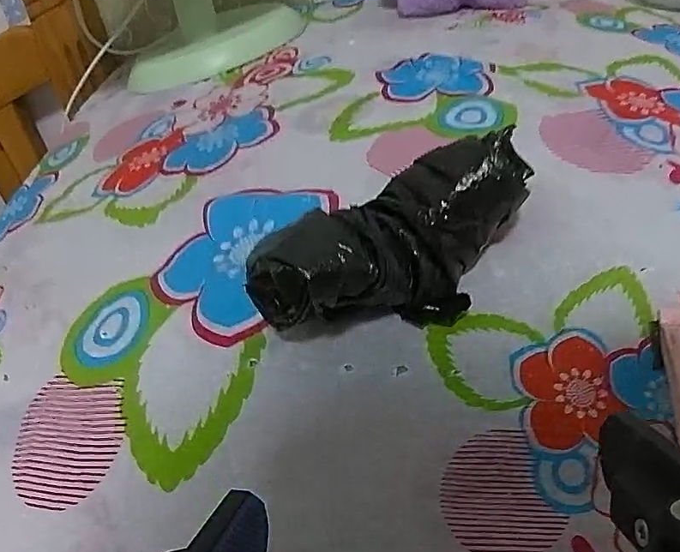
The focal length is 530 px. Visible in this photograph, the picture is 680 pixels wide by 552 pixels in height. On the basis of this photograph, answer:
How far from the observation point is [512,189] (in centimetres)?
16.9

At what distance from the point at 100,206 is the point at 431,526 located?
257 millimetres

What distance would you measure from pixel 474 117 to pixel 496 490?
0.661 feet

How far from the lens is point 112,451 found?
16.2 cm

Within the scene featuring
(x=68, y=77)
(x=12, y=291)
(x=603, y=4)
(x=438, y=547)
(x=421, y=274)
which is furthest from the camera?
(x=68, y=77)

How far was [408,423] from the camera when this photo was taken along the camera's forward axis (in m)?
0.14

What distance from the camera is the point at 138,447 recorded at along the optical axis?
161 mm

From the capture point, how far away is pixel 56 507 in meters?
0.15

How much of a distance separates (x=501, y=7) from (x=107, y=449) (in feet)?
1.46

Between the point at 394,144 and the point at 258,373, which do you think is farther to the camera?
the point at 394,144

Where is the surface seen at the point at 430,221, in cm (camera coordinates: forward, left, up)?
(16.6, -2.8, 1.7)

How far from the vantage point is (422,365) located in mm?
158

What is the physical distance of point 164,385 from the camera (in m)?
0.18

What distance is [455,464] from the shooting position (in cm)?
13.2

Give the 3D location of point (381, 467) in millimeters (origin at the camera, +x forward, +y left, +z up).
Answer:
(137, -10, -52)

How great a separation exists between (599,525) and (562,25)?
392 mm

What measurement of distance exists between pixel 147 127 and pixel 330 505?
0.32m

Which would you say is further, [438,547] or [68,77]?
[68,77]

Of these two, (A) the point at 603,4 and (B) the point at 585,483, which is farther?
(A) the point at 603,4

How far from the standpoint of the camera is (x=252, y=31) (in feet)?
1.39

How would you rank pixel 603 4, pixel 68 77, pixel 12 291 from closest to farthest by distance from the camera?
pixel 12 291 < pixel 603 4 < pixel 68 77

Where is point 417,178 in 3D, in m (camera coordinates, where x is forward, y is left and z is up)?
(0.179, -0.026, 0.034)

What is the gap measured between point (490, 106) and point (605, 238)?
0.398ft
